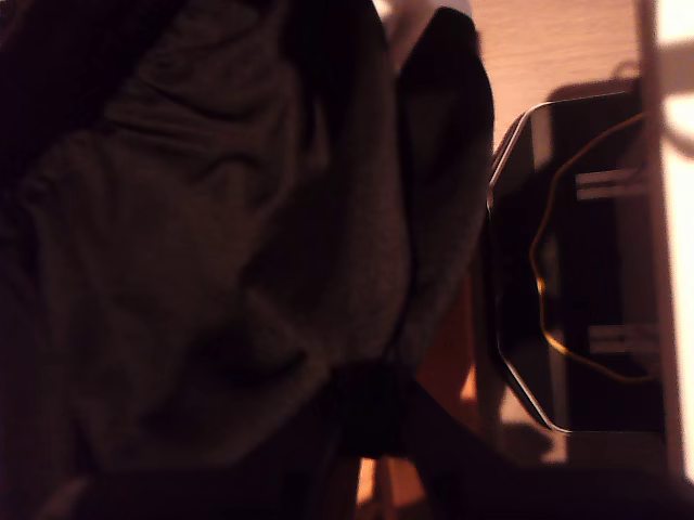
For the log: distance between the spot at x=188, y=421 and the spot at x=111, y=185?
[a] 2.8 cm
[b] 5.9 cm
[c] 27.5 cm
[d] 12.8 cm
d
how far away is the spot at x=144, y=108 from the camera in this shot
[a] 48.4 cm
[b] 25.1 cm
b
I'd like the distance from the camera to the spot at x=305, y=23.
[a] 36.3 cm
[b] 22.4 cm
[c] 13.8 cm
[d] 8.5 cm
b
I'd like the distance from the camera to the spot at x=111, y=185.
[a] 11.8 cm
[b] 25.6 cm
b
